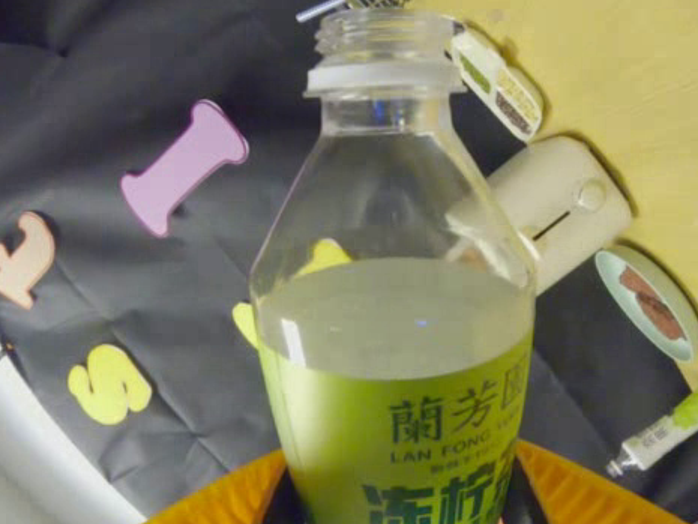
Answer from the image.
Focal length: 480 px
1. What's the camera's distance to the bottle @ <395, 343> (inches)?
3.0 in.
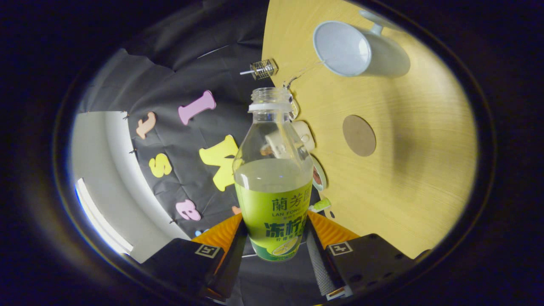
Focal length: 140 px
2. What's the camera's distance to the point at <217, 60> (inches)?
25.2 in.
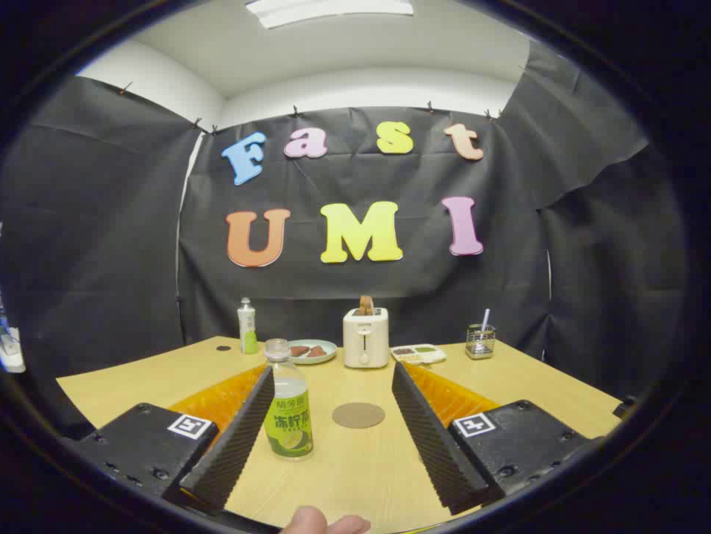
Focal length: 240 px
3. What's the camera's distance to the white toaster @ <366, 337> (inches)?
23.7 in.
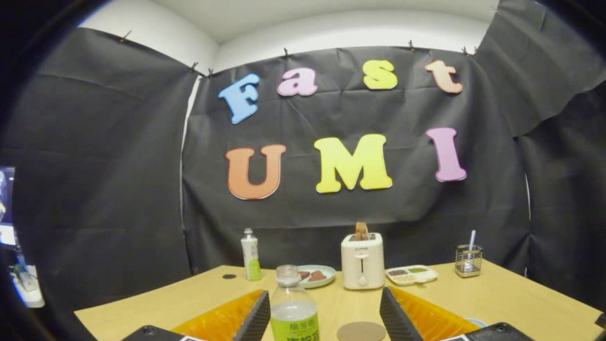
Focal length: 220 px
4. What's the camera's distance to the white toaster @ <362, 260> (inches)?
21.6 in.
